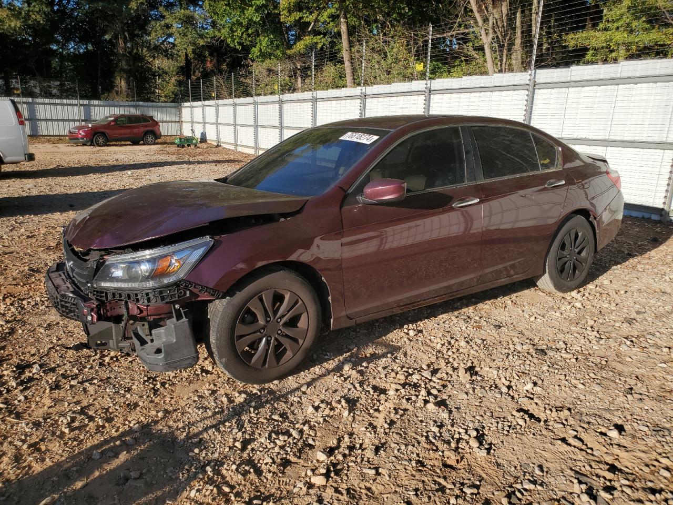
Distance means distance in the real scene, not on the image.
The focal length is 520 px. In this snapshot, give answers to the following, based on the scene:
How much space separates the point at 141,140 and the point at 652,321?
87.5 feet

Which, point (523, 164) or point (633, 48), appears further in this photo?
point (633, 48)

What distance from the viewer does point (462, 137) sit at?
421cm

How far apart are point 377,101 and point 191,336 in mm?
11539

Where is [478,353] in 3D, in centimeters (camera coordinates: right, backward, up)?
(107, -393, -76)

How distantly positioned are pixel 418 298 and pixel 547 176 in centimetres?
175

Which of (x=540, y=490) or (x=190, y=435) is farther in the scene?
(x=190, y=435)

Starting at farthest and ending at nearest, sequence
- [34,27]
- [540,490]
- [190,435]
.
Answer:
[34,27] → [190,435] → [540,490]

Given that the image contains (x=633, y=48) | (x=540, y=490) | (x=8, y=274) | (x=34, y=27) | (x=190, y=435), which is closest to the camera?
(x=540, y=490)

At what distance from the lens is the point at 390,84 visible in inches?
522

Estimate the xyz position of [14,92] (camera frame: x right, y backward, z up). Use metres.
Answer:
(-19.19, -31.12, 9.53)

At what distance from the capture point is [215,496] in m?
2.48

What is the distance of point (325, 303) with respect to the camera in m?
3.58

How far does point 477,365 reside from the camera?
12.3ft

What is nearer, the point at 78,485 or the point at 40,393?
the point at 78,485

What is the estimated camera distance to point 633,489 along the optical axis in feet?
8.15

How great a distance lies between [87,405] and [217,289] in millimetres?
1111

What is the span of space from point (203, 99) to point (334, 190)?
94.1 feet

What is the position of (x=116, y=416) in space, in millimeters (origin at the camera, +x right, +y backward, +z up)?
(-1305, -3100, -974)

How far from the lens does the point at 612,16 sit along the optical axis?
14.8 metres

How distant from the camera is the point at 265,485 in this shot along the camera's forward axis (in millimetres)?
2564

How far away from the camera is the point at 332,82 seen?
20.5m

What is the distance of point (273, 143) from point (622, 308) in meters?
16.1
